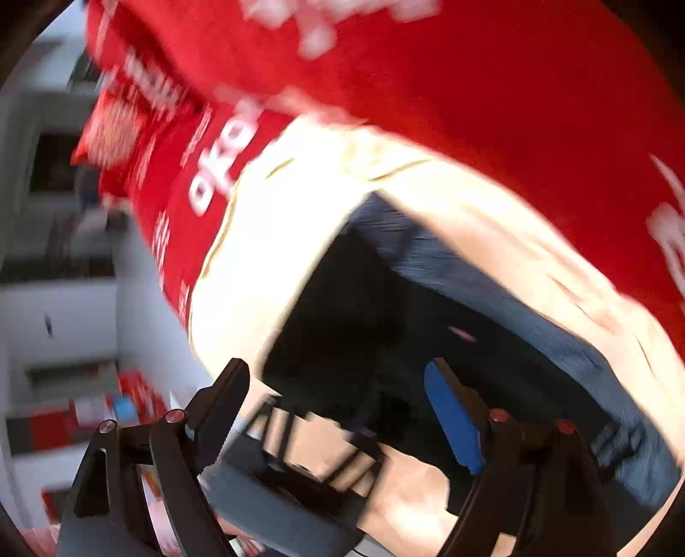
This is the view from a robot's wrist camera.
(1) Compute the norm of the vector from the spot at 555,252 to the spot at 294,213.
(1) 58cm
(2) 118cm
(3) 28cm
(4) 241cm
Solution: (3) 28cm
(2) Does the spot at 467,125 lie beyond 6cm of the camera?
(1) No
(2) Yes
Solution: (2) Yes
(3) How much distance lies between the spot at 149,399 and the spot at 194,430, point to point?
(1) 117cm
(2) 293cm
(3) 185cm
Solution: (2) 293cm
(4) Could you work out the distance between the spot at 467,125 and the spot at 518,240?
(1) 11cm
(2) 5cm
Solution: (1) 11cm
